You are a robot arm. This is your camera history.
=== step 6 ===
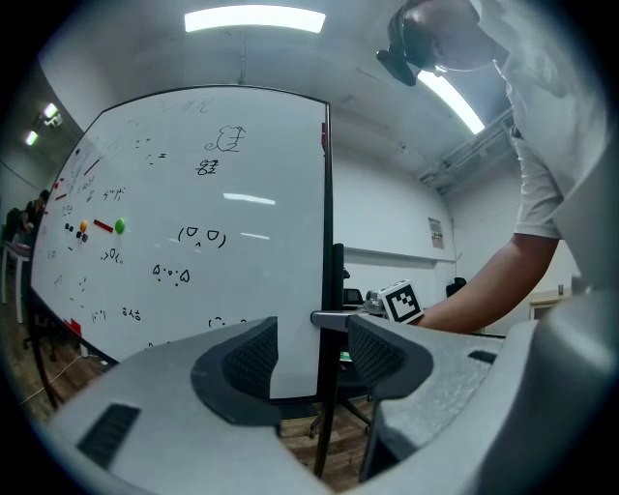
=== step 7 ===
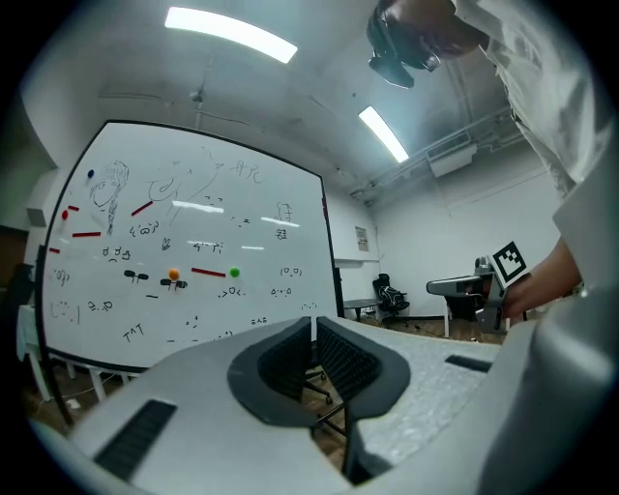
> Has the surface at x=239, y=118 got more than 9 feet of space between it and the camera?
no
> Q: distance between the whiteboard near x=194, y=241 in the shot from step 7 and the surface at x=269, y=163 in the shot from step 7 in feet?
1.6 feet
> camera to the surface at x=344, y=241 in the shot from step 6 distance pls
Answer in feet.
5.6 feet
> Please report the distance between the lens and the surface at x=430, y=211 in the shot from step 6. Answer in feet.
7.6 feet
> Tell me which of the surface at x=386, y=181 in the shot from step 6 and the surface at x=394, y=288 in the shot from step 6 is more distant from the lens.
the surface at x=386, y=181 in the shot from step 6
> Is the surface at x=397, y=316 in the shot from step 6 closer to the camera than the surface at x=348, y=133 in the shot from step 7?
yes
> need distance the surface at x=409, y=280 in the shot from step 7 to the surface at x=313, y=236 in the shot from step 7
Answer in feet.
10.7 feet
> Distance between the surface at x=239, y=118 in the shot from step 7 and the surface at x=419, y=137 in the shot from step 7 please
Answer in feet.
10.5 feet
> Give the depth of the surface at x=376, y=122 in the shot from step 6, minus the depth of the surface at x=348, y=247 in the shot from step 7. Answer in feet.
-3.8 feet
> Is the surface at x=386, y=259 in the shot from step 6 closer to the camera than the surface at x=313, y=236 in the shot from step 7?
no
